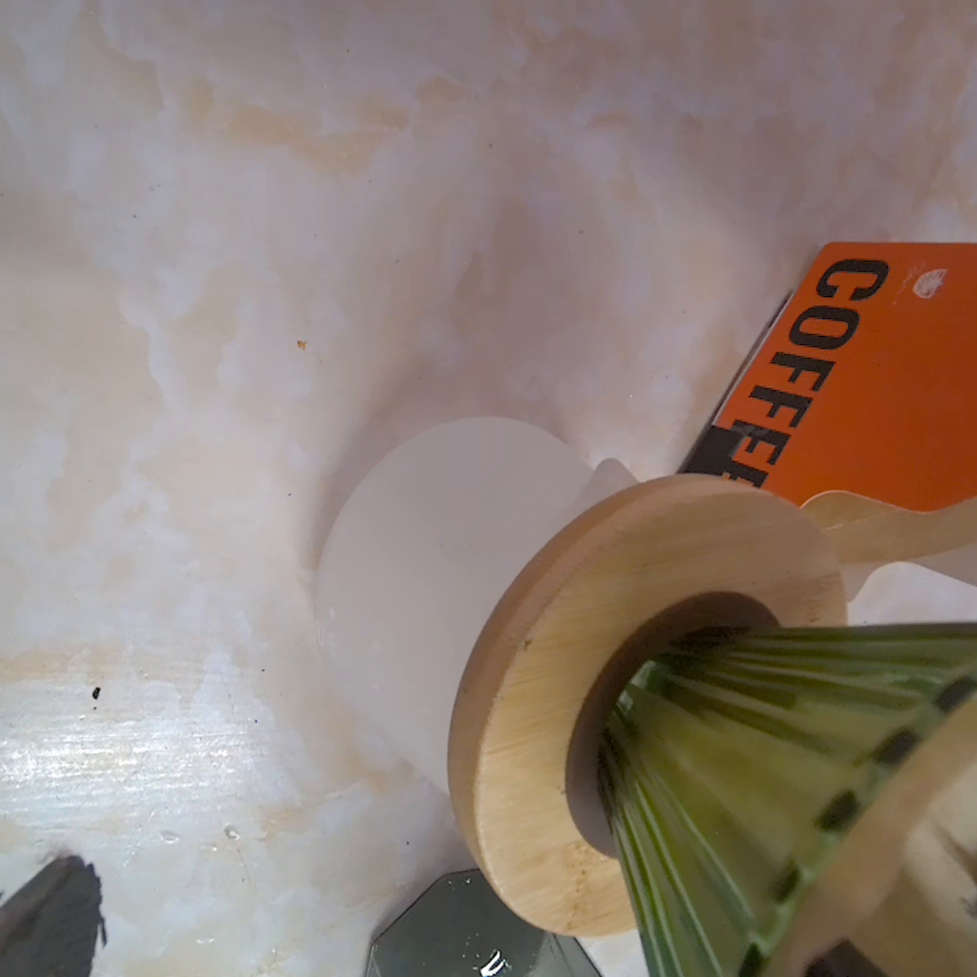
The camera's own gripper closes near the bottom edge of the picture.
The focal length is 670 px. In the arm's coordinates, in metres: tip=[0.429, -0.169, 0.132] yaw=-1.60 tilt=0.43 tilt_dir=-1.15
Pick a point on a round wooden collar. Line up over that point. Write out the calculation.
Round wooden collar: at (681, 540)
Spot straight below the gripper: (236, 589)
Offset right in the image ≈ 0.069 m
Offset up in the image ≈ 0.035 m
Image right, in the arm's axes = (cos(yaw), sin(yaw)) = (cos(-1.60), sin(-1.60)) = (-0.029, -1.000)
Image up, in the arm's axes = (-sin(yaw), cos(yaw)) = (1.000, -0.029)
Move = offset right · image right + offset up · image up = 0.069 · (-0.029, -1.000) + 0.035 · (1.000, -0.029) = (0.033, -0.070) m
Goal = tip + move = (0.429, -0.169) + (0.033, -0.070) = (0.462, -0.239) m
Distance to move = √(0.033² + (-0.070)²) = 0.077 m
Lined up to begin with (within 0.02 m)? 0.077 ≥ 0.02, so no
